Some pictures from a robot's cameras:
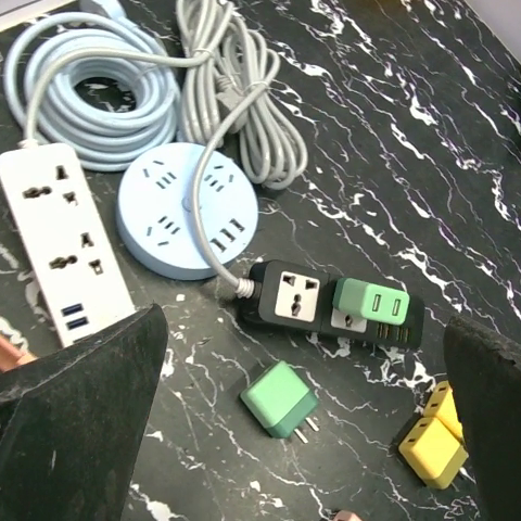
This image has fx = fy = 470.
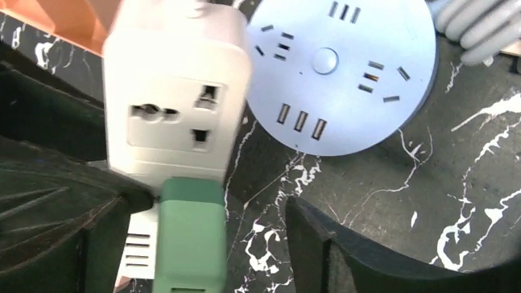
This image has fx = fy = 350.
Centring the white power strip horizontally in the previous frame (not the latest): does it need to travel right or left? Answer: Right.
